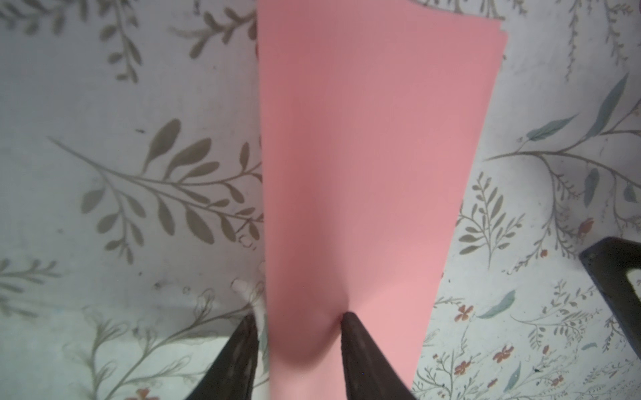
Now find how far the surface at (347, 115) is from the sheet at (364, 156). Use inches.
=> 0.6 inches
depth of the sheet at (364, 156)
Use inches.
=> 3.2 inches
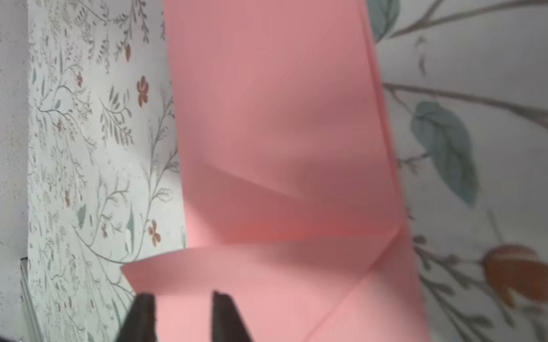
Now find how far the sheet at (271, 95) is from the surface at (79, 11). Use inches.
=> 9.4 inches
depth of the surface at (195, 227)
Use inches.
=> 6.6 inches
